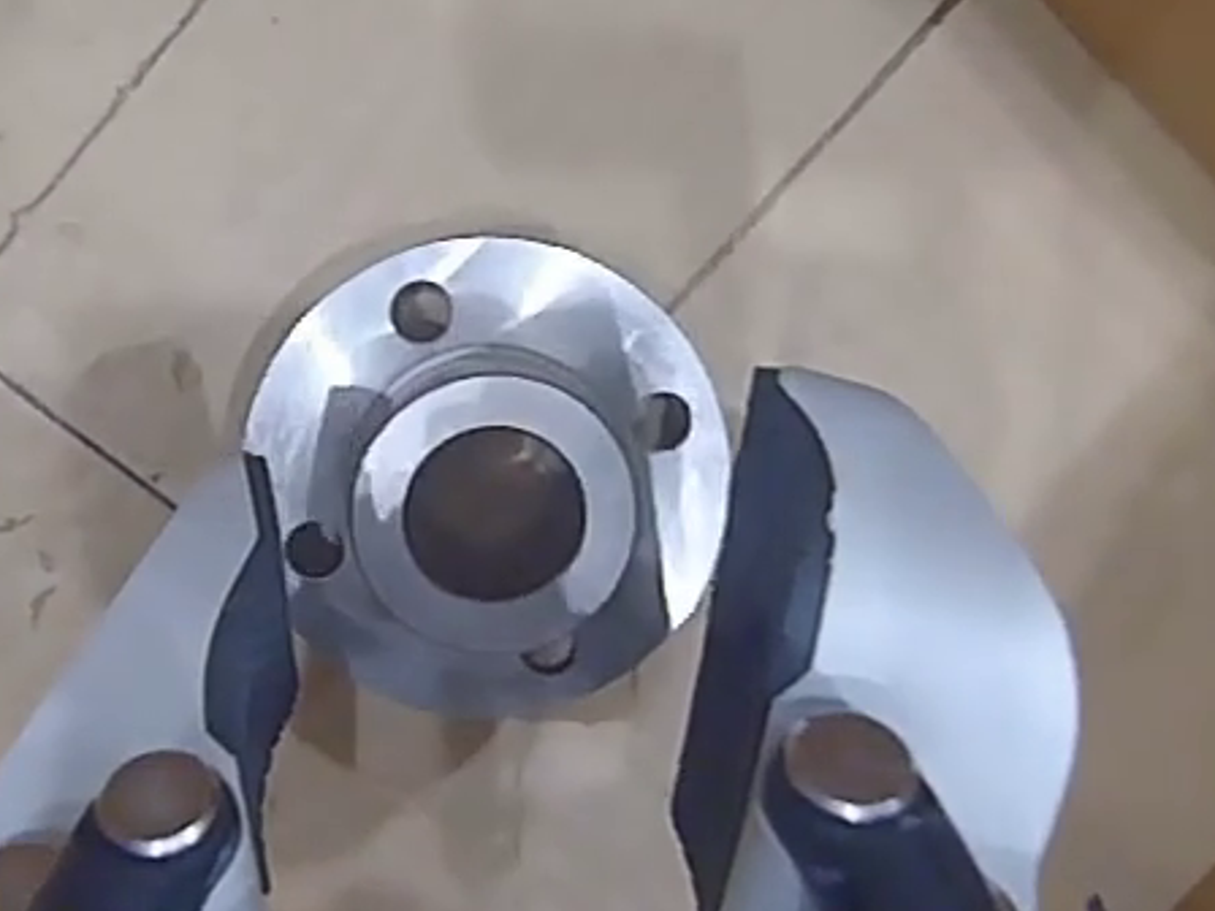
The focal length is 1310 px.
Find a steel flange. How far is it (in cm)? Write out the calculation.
Pixel: (492, 505)
Edge pixels: (431, 243), (561, 705)
Size in the image = sqrt((561 - 431)^2 + (705 - 243)^2) = 480 px
Physical size: about 5.3 cm
Depth = focal length * physical size / size in the image = 1310 * 5.3 / 480 = 14.5 cm
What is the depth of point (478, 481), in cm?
13.9
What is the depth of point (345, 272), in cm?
15.0
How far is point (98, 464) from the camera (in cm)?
15.2
